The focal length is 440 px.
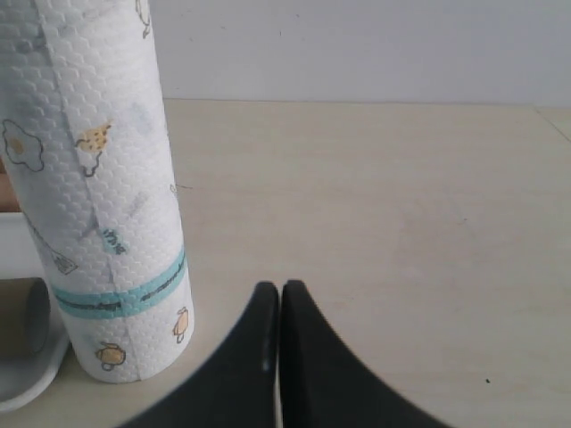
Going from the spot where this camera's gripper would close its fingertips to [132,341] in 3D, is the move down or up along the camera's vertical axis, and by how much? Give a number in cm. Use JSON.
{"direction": "down", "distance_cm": 5.7}

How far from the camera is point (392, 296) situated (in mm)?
353

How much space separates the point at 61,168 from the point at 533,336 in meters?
0.33

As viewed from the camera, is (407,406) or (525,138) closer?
(407,406)

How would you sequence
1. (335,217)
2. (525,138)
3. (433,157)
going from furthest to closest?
1. (525,138)
2. (433,157)
3. (335,217)

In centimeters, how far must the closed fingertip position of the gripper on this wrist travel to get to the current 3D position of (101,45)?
13.7

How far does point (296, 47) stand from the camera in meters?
0.62

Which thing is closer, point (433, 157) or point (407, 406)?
point (407, 406)

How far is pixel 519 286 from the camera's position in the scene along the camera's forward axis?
36.5 cm

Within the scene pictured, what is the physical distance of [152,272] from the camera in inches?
9.99

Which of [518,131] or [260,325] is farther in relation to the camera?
[518,131]

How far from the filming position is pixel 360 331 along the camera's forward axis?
32.4 cm

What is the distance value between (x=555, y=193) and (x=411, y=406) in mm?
495

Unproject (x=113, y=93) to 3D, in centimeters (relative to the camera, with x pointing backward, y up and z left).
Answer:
(-19.6, 4.6, 7.6)

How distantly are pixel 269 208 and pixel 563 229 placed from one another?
285 millimetres

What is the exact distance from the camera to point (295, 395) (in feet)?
0.24

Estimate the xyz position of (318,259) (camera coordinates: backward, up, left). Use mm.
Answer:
(-386, -56, -30)

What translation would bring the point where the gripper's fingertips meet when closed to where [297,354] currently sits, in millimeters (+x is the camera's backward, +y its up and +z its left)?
(39, 3, -3)

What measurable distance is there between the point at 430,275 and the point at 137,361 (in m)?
0.24

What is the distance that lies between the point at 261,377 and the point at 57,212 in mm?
179

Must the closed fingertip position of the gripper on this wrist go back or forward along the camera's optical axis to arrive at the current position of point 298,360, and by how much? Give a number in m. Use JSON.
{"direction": "back", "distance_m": 0.041}

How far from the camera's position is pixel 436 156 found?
54.2 centimetres

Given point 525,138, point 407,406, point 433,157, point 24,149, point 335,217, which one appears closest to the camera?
point 407,406

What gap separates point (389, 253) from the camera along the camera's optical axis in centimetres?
39.4

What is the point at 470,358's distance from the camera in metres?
0.31

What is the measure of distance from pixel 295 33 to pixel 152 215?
0.45m

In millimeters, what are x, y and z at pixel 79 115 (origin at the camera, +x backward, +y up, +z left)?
(-192, 35, 89)
